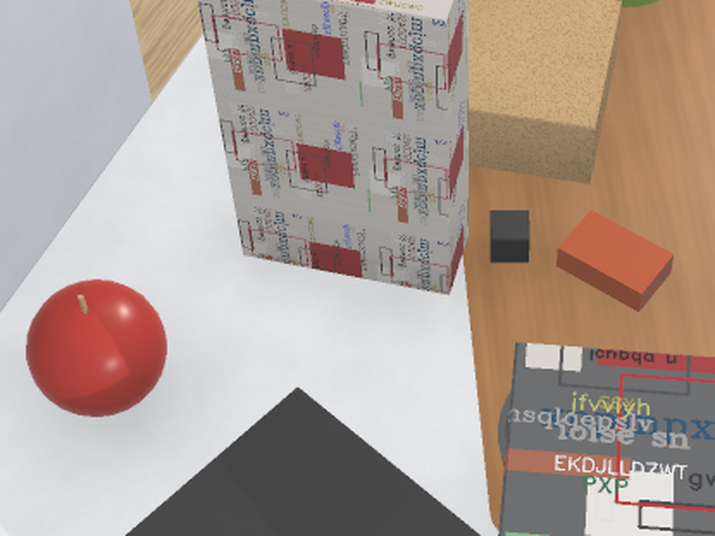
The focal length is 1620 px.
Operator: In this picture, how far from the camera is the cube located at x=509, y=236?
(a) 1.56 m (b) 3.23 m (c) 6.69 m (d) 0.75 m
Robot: (d) 0.75 m
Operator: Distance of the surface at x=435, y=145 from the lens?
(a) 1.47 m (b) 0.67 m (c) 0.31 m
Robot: (b) 0.67 m
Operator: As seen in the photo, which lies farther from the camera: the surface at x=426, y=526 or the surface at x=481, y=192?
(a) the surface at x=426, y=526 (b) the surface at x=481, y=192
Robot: (b) the surface at x=481, y=192
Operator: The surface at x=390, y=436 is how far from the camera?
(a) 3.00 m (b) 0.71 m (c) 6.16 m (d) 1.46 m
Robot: (b) 0.71 m
